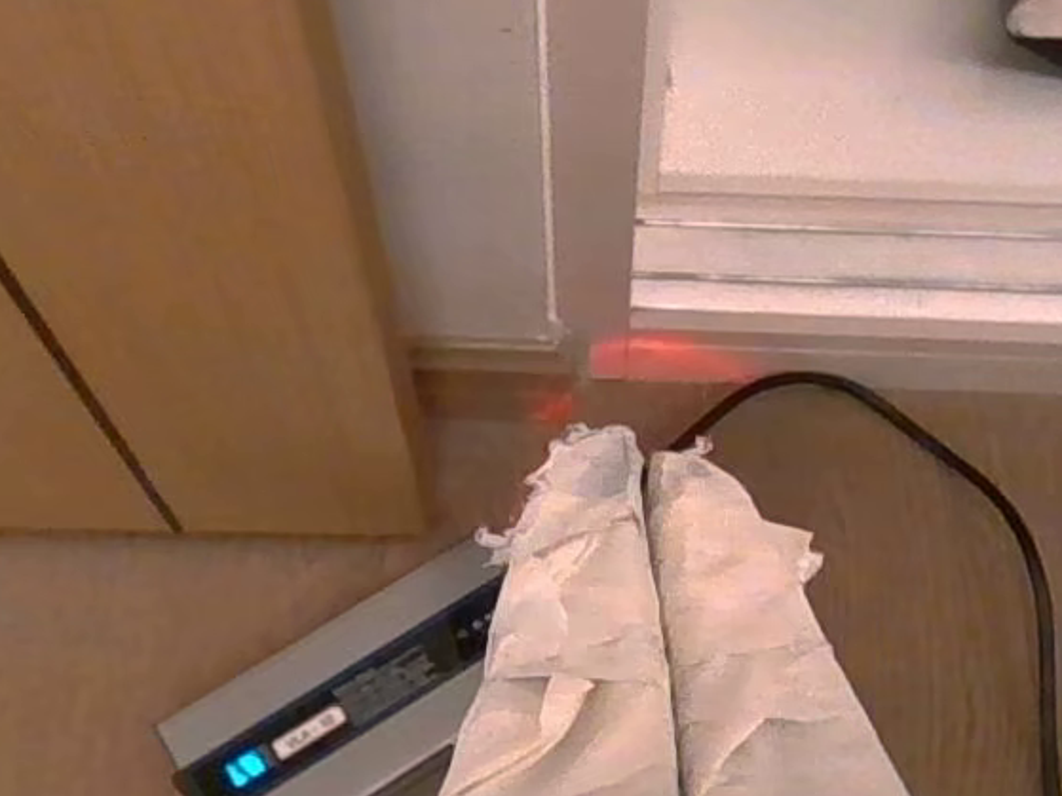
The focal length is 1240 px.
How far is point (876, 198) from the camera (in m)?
0.810
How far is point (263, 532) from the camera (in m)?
0.784
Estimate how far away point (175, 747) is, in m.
0.693
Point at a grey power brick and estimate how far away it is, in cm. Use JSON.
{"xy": [329, 741], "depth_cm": 69.4}
